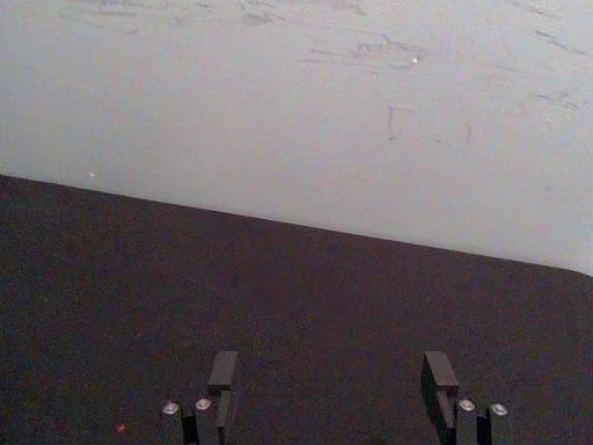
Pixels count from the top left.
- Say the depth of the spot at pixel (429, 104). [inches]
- 13.7 inches
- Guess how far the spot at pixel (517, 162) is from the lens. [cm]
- 36.3 centimetres
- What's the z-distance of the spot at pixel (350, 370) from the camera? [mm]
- 277 millimetres
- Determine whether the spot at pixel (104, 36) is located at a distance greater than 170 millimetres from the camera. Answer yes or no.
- yes
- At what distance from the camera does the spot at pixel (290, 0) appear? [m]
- 0.326 metres
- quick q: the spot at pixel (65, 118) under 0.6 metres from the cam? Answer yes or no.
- yes
